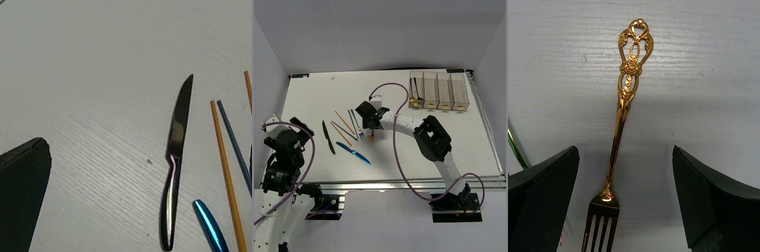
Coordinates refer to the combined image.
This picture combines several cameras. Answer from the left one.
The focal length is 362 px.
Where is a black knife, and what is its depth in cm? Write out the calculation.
Pixel: (175, 159)
Endpoints: (163, 250), (183, 83)
Apparent size = √((183 − 163)² + (250 − 83)²) = 168 px
Physical size ≈ 20.1 cm
Depth = focal length × physical size ÷ apparent size = 362 × 20.1 ÷ 168 = 43.3 cm
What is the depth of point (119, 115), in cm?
42.7
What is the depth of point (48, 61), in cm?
42.5
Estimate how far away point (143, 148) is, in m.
0.42
